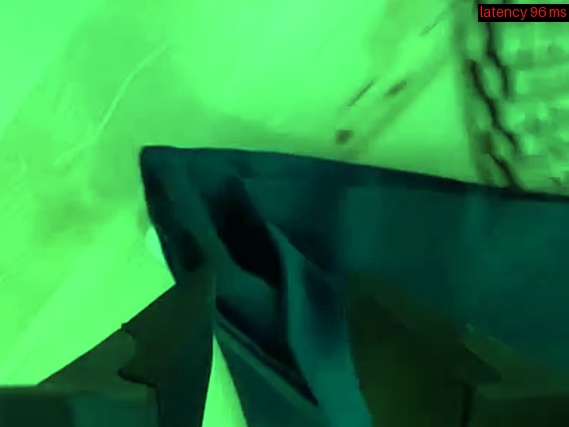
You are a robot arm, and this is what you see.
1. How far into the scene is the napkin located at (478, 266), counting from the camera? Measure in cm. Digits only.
15.1
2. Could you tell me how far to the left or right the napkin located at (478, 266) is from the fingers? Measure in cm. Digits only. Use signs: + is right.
+6.5
